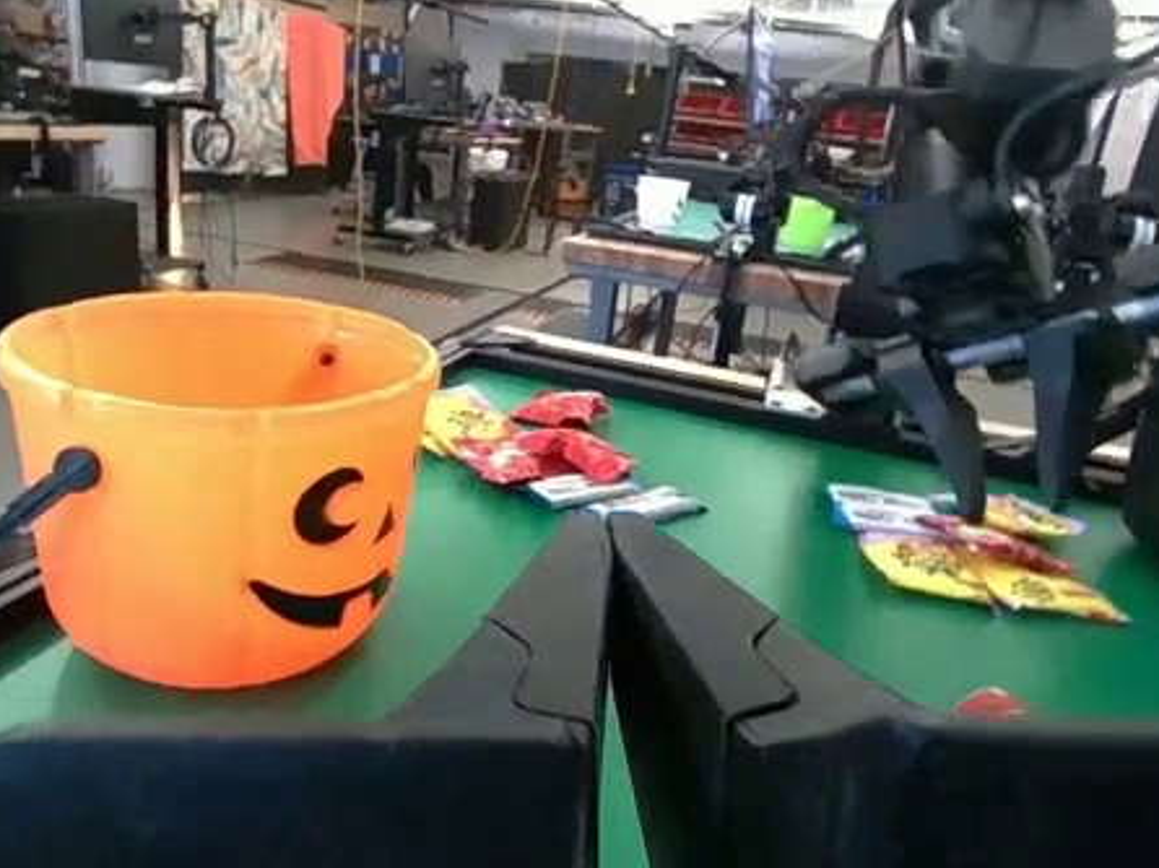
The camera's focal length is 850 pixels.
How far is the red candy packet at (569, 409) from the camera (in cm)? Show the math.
Real span: about 7.6 cm
Opposite edges: (521, 409), (609, 409)
Span in the image = 609 - 521 = 88 px
Depth = focal length * real span / span in the image = 850 * 7.6 / 88 = 73.4 cm
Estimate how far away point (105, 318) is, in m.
0.392
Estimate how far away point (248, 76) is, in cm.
473.8
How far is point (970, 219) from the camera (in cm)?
34.9
